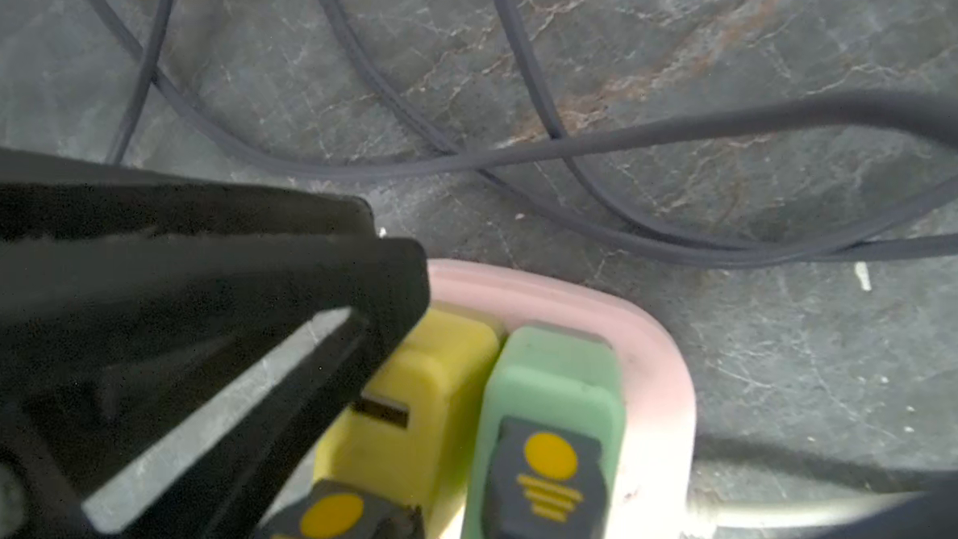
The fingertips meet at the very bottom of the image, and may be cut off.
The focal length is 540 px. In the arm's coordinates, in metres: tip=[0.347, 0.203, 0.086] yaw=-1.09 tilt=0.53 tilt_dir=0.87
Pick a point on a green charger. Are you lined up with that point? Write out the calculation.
Green charger: at (555, 382)
Spot straight below the gripper: (535, 401)
Gap right in the image ~ 0.012 m
Gap up in the image ~ 0.024 m
Image right, in the arm's axes = (cos(yaw), sin(yaw)) = (cos(-1.09), sin(-1.09)) = (0.462, -0.887)
Image up, in the arm's axes = (-sin(yaw), cos(yaw)) = (0.887, 0.462)
Move = gap right * image right + gap up * image up = 0.012 * (0.462, -0.887) + 0.024 * (0.887, 0.462) = (0.027, 0.000) m
New position = tip + move = (0.347, 0.203) + (0.027, 0.000) = (0.374, 0.203) m
Length of the move = sqrt(0.027**2 + 0.000**2) = 0.027 m
Lined up (within 0.02 m)? 0.027 >= 0.02, so no
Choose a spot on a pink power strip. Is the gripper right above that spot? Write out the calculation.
Pink power strip: at (522, 298)
Spot straight below the gripper: (535, 401)
Gap right in the image ~ 0.000 m
Gap up in the image ~ 0.034 m
Image right, in the arm's axes = (cos(yaw), sin(yaw)) = (cos(-1.09), sin(-1.09)) = (0.462, -0.887)
Image up, in the arm's axes = (-sin(yaw), cos(yaw)) = (0.887, 0.462)
Move = gap right * image right + gap up * image up = 0.000 * (0.462, -0.887) + 0.034 * (0.887, 0.462) = (0.030, 0.016) m
New position = tip + move = (0.347, 0.203) + (0.030, 0.016) = (0.377, 0.219) m
Length of the move = sqrt(0.030**2 + 0.016**2) = 0.034 m
Lined up (within 0.02 m)? 0.034 >= 0.02, so no
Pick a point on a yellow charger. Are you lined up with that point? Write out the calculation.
Yellow charger: at (399, 446)
Spot straight below the gripper: (535, 401)
Gap right in the image ~ -0.016 m
Gap up in the image ~ 0.013 m (measured parallel to the ground, though from here the point appears below the landing spot)
Image right, in the arm's axes = (cos(yaw), sin(yaw)) = (cos(-1.09), sin(-1.09)) = (0.462, -0.887)
Image up, in the arm's axes = (-sin(yaw), cos(yaw)) = (0.887, 0.462)
Move = gap right * image right + gap up * image up = -0.016 * (0.462, -0.887) + 0.013 * (0.887, 0.462) = (0.004, 0.020) m
New position = tip + move = (0.347, 0.203) + (0.004, 0.020) = (0.351, 0.223) m
Length of the move = sqrt(0.004**2 + 0.020**2) = 0.02040 m
Lined up (within 0.02 m)? 0.02040 >= 0.02, so no
